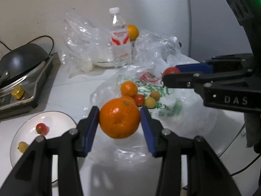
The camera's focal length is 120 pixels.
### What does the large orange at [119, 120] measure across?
4.1 cm

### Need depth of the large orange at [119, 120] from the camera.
10.3 cm

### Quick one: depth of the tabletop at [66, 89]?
37.4 cm

